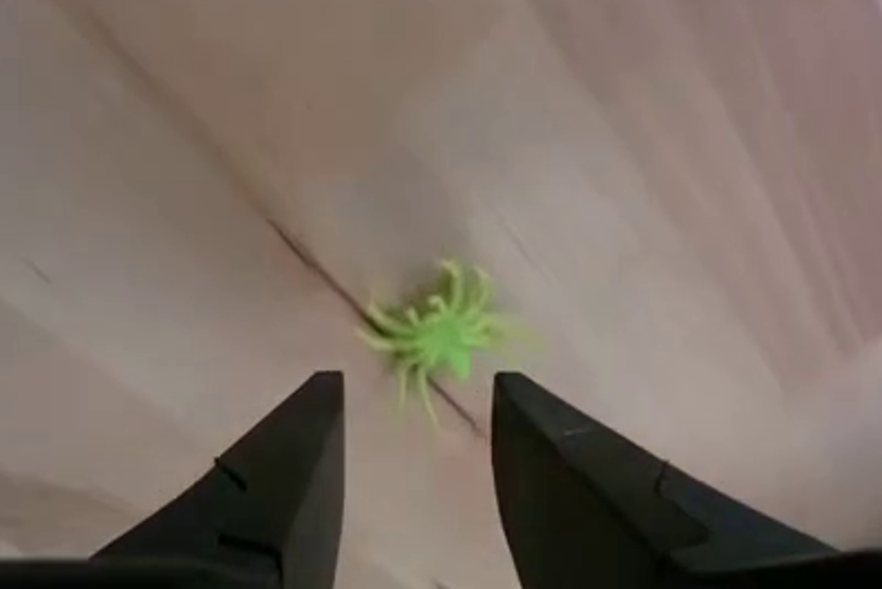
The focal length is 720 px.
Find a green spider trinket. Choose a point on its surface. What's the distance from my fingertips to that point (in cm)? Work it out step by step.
Where the fingertips would meet: pixel (435, 416), depth ≈ 10.9 cm
Green spider trinket: pixel (435, 332), depth ≈ 12.9 cm
Ahead = object depth − fingertip depth = 12.9 − 10.9 = 2.0 cm
Right of the fingertips ≈ 0.2 cm
Down from the fingertips ≈ -1.2 cm
Distance = √(ahead² + right² + down²) = √(2.0² + 0.2² + (-1.2)²) = 2.3 cm
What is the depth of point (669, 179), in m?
0.120
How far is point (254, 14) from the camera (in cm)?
10.0
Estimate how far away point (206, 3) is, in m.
0.098
